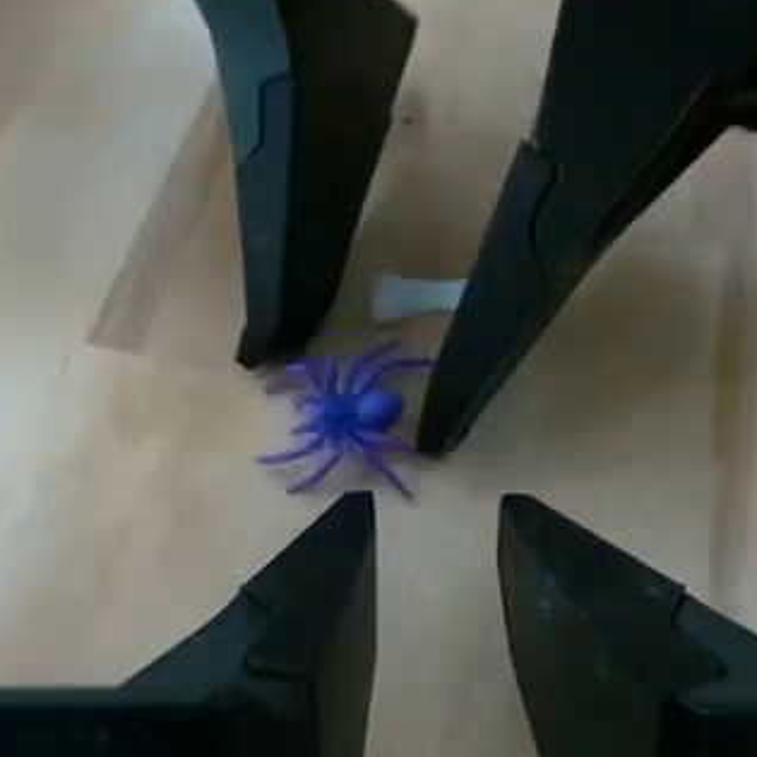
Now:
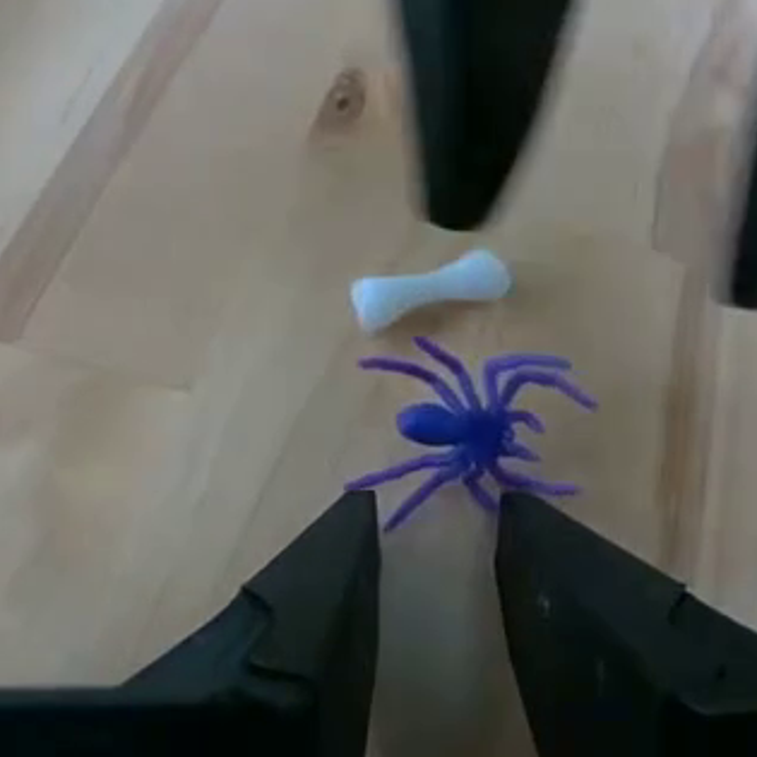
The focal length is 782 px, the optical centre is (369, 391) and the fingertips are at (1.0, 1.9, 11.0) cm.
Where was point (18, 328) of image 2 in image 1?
[139, 337]
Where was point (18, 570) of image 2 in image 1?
[160, 546]
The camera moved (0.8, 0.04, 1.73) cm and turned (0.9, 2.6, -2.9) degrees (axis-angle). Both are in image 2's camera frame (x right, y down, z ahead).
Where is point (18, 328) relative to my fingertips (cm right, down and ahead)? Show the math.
In image 1: (139, 337)
Lens distortion: small
Without the rotation = (139, 337) rotated by (-0.9, -2.6, 2.9) degrees = (103, 336)
Parallax in x = 103 - 18 = 85 px
Pixels from centre = 103 - 369 = -266 px
Depth = (focal length × move right - pixels from centre × move ahead) / parallax = (782 × 0.8 - (-266) × 1.73) / 85 = (625.6 - (-460.18)) / 85 = 1085.78 / 85 = 12.8 cm
Right of the camera = (x - centre x) × depth / focal length = (18 - 369) × 12.8 / 782 = -5.7 cm
Down from the camera = (y - centre y) × depth / focal length = (328 - 391) × 12.8 / 782 = -1.0 cm
From the fingertips = (right, down, depth) - fingertips = (-5.7, -1.0, 12.8) - (1.0, 1.9, 11.0) = (-6.7, -2.9, 1.8) cm
Is that point where the fingertips would close? no
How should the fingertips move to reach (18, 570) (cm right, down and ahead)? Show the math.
In image 1: (160, 546)
Lens distortion: small
Without the rotation = (160, 546) rotated by (-0.9, -2.6, 2.9) degrees = (113, 549)
Parallax in x = 113 - 18 = 95 px
Pixels from centre = 113 - 369 = -256 px
Depth = (focal length × move right - pixels from centre × move ahead) / parallax = (782 × 0.8 - (-256) × 1.73) / 95 = (625.6 - (-442.88)) / 95 = 1068.48 / 95 = 11.2 cm
Right of the camera = (x - centre x) × depth / focal length = (18 - 369) × 11.2 / 782 = -5.0 cm
Down from the camera = (y - centre y) × depth / focal length = (570 - 391) × 11.2 / 782 = 2.6 cm
From the fingertips = (right, down, depth) - fingertips = (-5.0, 2.6, 11.2) - (1.0, 1.9, 11.0) = (-6.0, 0.7, 0.2) cm
Is that point where the fingertips would close? no
